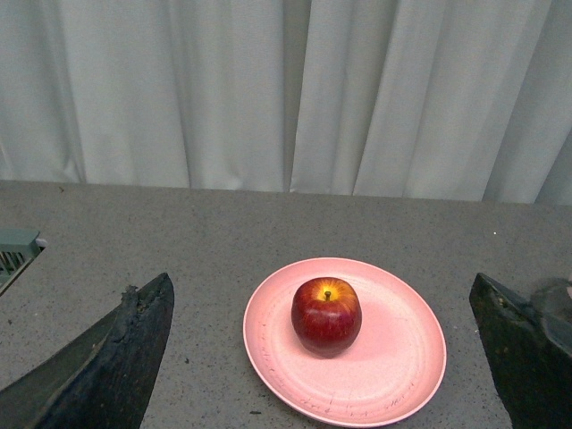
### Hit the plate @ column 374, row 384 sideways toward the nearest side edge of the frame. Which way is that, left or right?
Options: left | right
right

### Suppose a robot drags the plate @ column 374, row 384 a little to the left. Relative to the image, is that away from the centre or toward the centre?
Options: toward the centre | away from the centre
toward the centre

